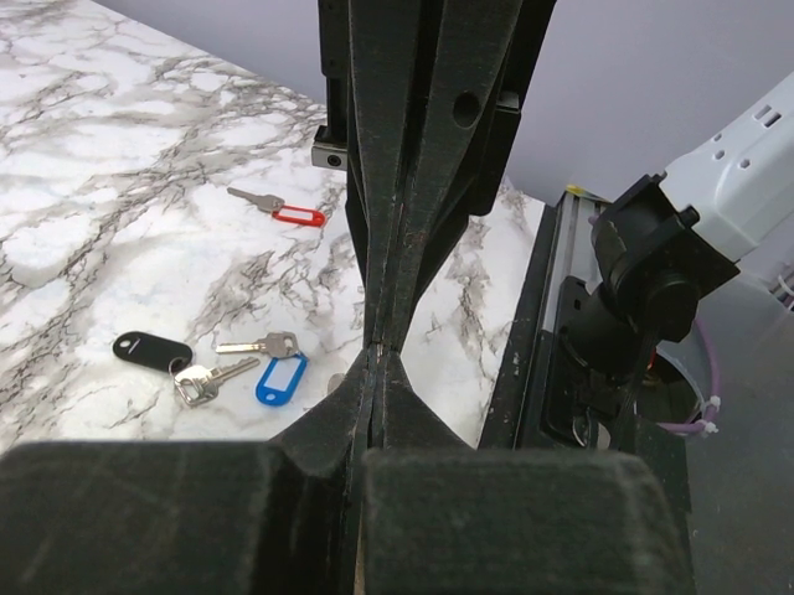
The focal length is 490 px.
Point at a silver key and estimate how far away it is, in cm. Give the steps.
Position in the image: (279, 346)
Edges: (218, 345), (297, 345)
Size in pixels = 297 - 218 = 79 px
Real size ~ 5.1 cm
Distance = focal length * real size / size in pixels = 490 * 5.1 / 79 = 31.6 cm
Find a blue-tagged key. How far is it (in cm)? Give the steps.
Position in the image: (279, 381)
Edges: (266, 370), (296, 385)
Size in pixels = sqrt((296 - 266)**2 + (385 - 370)**2) = 34 px
Real size ~ 2.2 cm
Distance = focal length * real size / size in pixels = 490 * 2.2 / 34 = 31.7 cm
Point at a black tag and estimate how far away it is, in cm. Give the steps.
Position in the image: (153, 352)
Edges: (114, 341), (190, 362)
Size in pixels = sqrt((190 - 114)**2 + (362 - 341)**2) = 79 px
Real size ~ 5.0 cm
Distance = focal length * real size / size in pixels = 490 * 5.0 / 79 = 31.0 cm
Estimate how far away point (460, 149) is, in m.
0.14
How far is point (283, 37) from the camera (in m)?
0.64
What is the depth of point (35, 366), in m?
0.28
